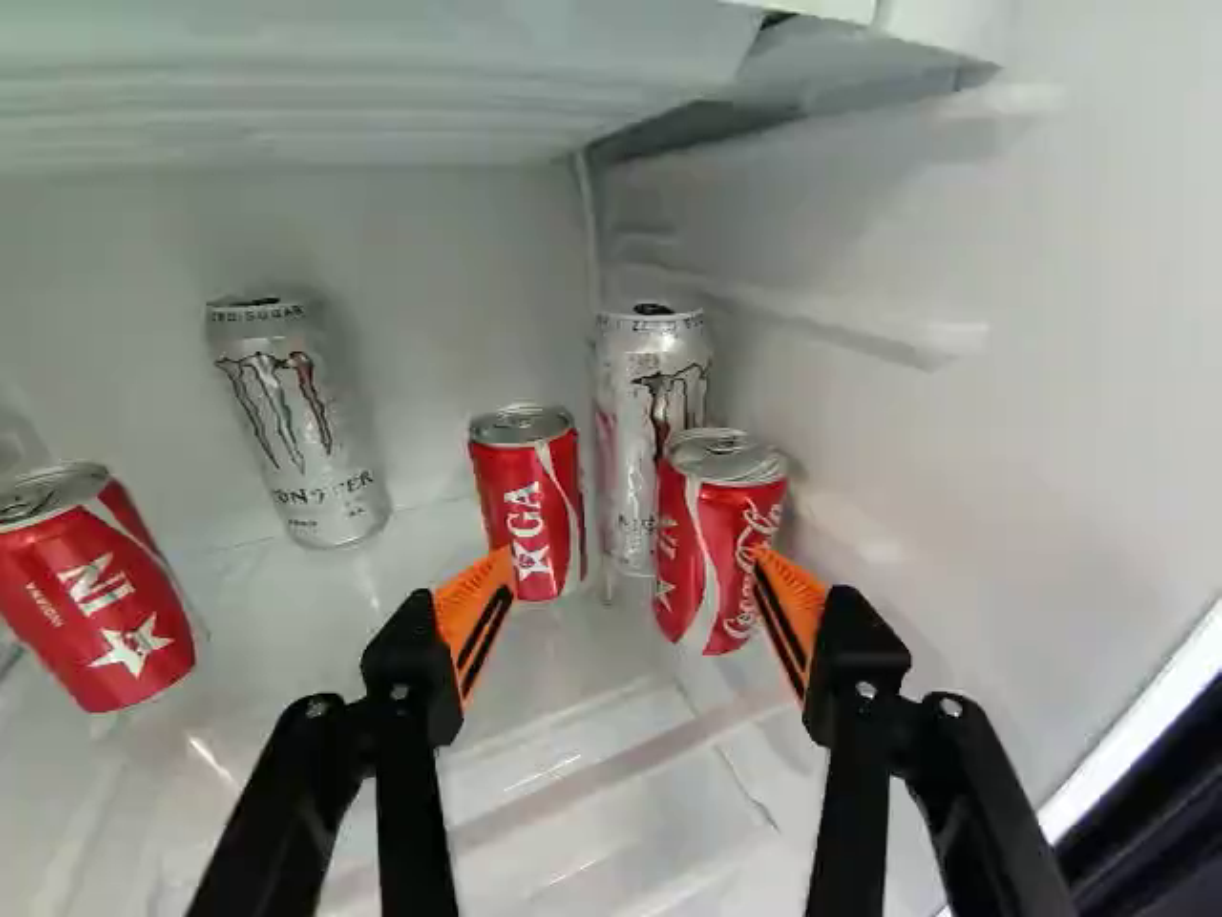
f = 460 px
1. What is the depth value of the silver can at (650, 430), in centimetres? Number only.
22.9
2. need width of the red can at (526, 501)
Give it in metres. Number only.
0.051
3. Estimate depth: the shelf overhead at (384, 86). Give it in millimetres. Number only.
114
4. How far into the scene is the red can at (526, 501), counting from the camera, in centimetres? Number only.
23.0
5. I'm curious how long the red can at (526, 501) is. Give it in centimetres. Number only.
11.1
